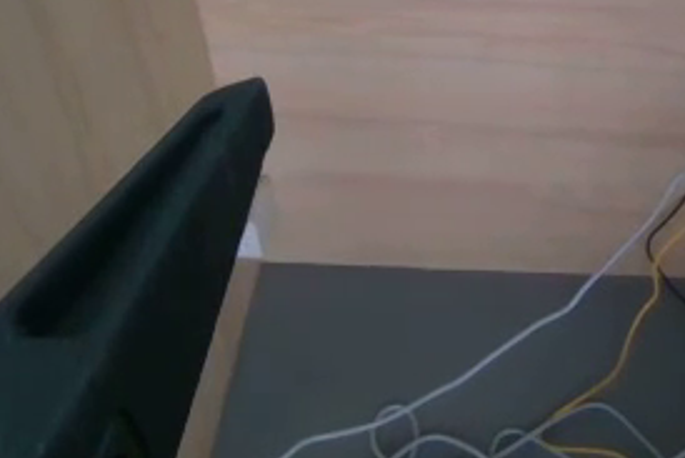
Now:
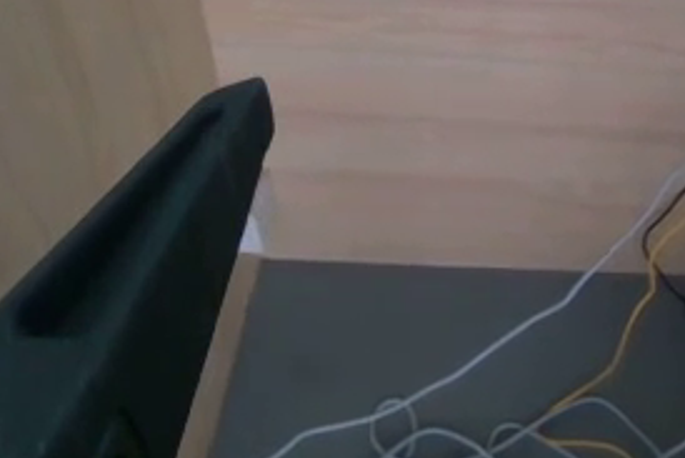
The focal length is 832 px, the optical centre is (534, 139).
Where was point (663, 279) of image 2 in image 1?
[667, 282]
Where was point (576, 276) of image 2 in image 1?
[580, 280]
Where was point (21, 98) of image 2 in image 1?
[10, 111]
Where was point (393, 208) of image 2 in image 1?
[394, 212]
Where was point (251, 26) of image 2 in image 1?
[248, 30]
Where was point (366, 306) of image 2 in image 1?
[366, 311]
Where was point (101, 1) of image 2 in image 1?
[93, 8]
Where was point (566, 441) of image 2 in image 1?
[568, 448]
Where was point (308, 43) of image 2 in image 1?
[307, 47]
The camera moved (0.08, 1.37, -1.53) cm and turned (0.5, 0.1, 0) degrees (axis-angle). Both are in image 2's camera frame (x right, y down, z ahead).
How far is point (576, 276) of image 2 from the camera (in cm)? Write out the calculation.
Match in image 1: (580, 280)
Lens distortion: small
Without the rotation = (580, 280) rotated by (-0.5, -0.1, 0) degrees = (579, 287)
Shift in y = 287 - 276 = 11 px
Pixels from centre = 287 - 139 = 148 px
Depth = (focal length × move down - pixels from centre × move ahead) / shift = (832 × 1.37 - 148 × (-1.53)) / 11 = (1139.84 - (-226.44)) / 11 = 1366.28 / 11 = 124.2 cm
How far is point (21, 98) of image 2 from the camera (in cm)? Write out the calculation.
Match in image 1: (10, 111)
Lens distortion: too large to triangulate
Estimated depth ≈ 55.7 cm
